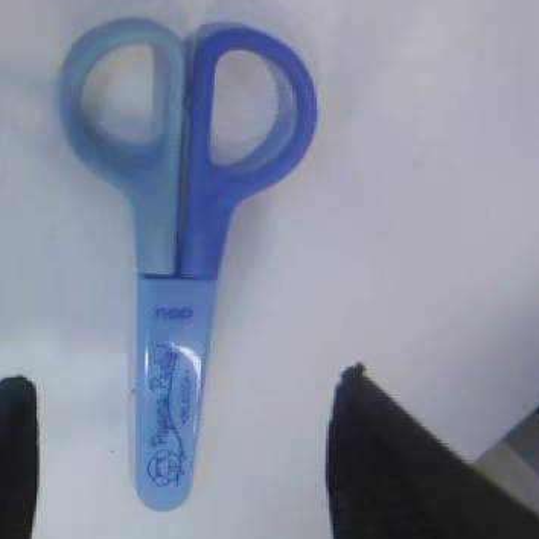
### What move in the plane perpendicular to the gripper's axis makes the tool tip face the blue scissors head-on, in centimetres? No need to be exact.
Right by 0 centimeters, then up by 2 centimeters

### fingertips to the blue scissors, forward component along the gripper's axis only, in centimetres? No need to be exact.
5 centimeters

